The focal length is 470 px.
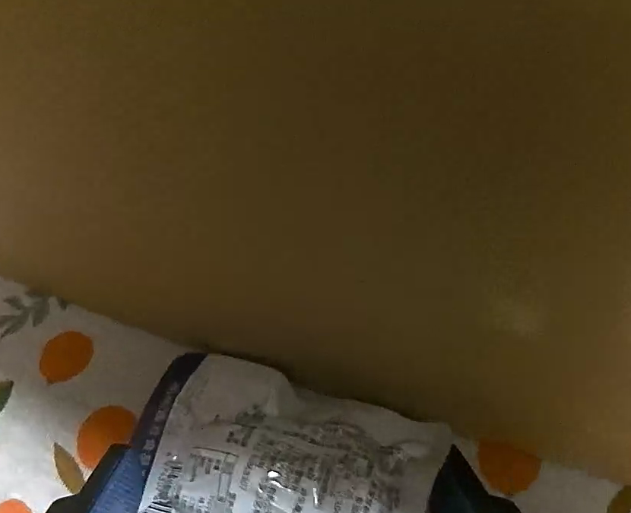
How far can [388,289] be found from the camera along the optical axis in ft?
0.292

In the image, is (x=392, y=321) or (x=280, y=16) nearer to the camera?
(x=280, y=16)

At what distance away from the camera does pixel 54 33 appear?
0.068 metres

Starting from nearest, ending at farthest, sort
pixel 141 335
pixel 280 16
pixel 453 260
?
1. pixel 280 16
2. pixel 453 260
3. pixel 141 335

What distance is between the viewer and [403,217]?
0.246 ft

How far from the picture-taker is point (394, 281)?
3.41 inches

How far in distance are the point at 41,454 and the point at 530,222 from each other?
0.459 ft

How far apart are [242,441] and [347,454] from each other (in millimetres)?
26

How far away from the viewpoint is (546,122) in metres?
0.054

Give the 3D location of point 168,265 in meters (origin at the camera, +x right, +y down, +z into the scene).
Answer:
(-0.036, 0.002, 0.111)

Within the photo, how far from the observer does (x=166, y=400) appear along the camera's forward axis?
12.5 cm

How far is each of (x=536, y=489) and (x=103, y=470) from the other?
11.7 centimetres

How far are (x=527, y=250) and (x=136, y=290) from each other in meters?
0.103

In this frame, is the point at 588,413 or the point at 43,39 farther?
the point at 588,413

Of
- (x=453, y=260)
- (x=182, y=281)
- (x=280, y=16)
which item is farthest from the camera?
(x=182, y=281)

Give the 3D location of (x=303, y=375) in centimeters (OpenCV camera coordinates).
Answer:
(-0.3, 3.3, 12.8)

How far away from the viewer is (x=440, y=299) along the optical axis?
3.37 inches

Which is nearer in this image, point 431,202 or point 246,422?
point 431,202

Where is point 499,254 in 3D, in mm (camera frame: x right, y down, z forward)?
(30, -1, 72)

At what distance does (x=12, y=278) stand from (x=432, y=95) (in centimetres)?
17.4

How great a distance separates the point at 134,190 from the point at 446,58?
0.223 feet

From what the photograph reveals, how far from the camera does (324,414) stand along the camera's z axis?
125mm

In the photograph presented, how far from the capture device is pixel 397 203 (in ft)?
0.240
